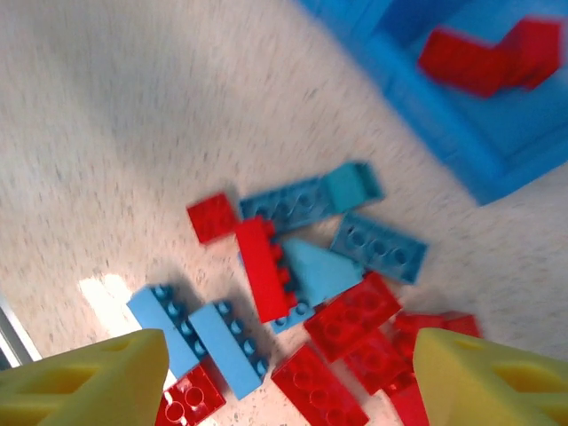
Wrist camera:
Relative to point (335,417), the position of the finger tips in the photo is higher.
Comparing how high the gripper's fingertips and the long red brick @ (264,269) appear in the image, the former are lower.
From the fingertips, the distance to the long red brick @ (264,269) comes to 12 cm.
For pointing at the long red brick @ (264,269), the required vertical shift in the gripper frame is down.
